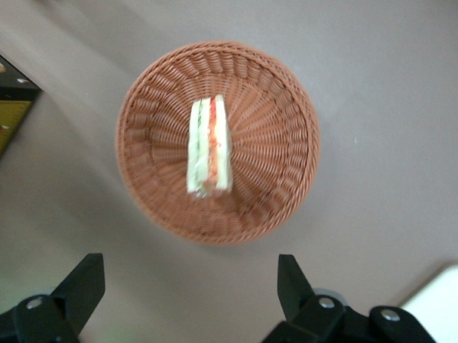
**Question:** Is the basket near column 145, row 114 past the 80 centimeters mark from the gripper's fingertips when measured in a straight line? True or false?
**Answer:** false

**Question:** Would the sandwich remain out of reach after the fingertips travel 30 centimeters straight toward it? True or false?
**Answer:** false

